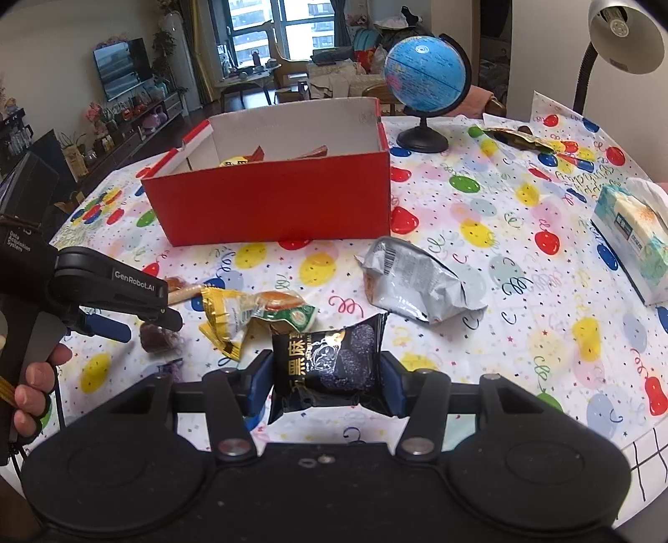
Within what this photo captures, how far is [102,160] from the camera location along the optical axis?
2143 millimetres

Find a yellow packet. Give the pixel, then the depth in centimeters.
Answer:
(227, 313), 25.1 centimeters

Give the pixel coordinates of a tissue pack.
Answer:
[634,237]

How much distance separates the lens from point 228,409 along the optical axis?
0.070 m

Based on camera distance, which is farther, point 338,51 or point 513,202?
point 338,51

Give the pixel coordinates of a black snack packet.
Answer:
[327,364]

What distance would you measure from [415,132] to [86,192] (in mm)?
2561

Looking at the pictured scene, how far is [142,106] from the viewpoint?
9.177 feet

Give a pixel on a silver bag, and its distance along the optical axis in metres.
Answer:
(417, 283), 0.266 metres

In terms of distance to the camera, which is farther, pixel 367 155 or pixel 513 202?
pixel 513 202

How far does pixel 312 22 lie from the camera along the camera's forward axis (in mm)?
3421

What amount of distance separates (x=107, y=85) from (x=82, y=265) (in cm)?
388.5

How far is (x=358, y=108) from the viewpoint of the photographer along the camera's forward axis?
0.410 metres

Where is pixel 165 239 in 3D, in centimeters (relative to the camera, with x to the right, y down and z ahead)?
(-22.7, -6.3, 38.9)

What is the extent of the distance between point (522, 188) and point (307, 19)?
4885 millimetres

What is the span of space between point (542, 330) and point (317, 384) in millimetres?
232

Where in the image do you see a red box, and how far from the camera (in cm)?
(275,201), 30.9 cm

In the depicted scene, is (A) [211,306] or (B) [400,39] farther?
(B) [400,39]

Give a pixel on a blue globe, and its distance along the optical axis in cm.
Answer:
(424, 83), 38.1 cm

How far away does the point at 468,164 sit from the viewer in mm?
446

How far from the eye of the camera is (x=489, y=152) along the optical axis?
44.9cm

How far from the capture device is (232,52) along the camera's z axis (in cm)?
366.3

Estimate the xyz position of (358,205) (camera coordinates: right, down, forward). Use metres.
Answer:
(0.030, -0.079, 0.305)
